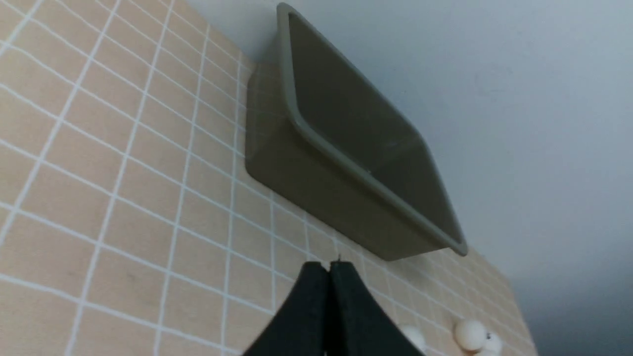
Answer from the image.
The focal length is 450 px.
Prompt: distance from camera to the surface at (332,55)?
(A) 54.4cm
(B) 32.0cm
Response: A

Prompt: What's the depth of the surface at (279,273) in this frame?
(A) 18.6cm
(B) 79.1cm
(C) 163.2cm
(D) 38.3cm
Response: D

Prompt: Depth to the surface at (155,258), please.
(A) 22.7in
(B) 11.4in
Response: B

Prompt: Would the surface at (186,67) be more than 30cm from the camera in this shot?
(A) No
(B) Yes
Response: B

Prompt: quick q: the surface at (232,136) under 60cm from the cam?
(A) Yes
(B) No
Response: A

